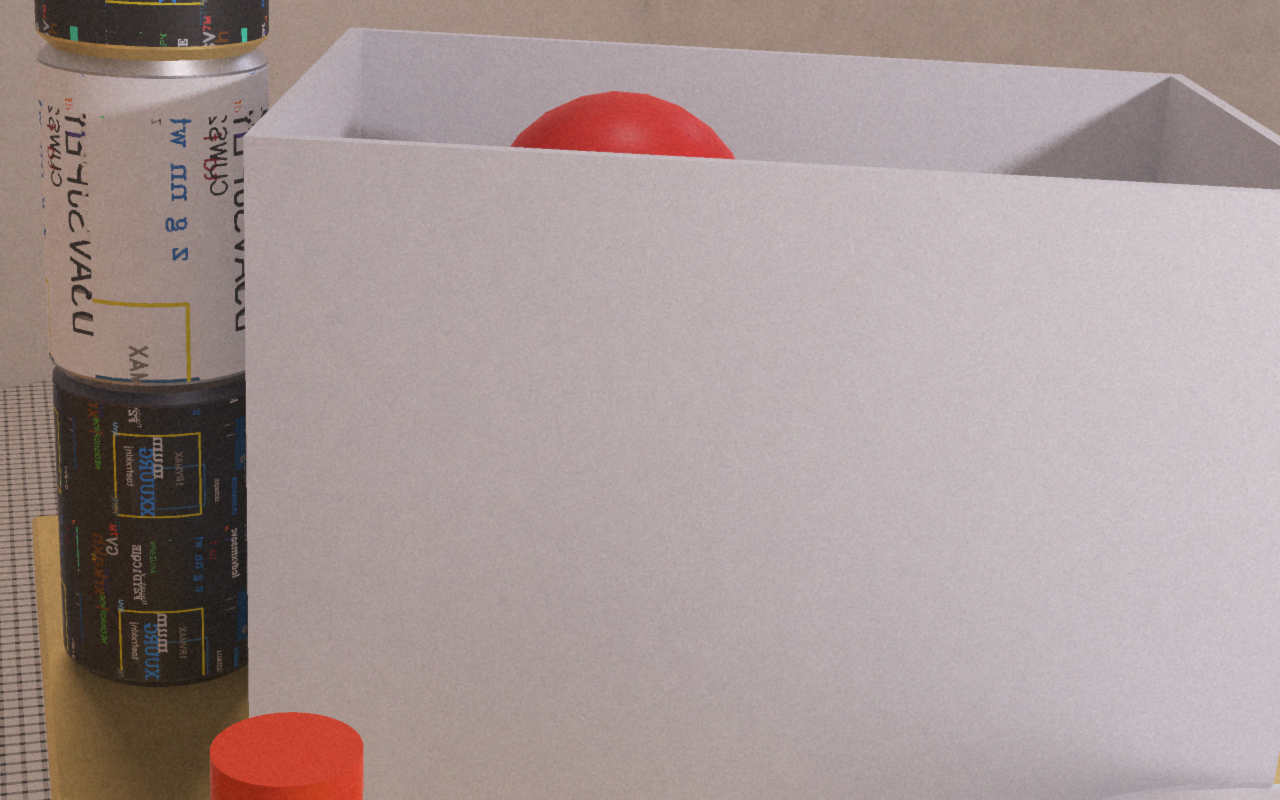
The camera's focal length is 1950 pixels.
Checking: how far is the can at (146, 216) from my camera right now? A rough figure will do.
I'd estimate 24 in.
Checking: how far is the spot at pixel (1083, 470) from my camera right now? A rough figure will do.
I'd estimate 21 in.
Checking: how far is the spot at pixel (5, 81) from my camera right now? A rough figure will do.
I'd estimate 129 in.
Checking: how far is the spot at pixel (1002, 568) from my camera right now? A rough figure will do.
I'd estimate 22 in.
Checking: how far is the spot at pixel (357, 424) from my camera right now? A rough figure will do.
I'd estimate 21 in.
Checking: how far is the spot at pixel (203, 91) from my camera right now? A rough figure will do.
I'd estimate 24 in.
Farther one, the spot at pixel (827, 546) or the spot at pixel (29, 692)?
That would be the spot at pixel (29, 692).
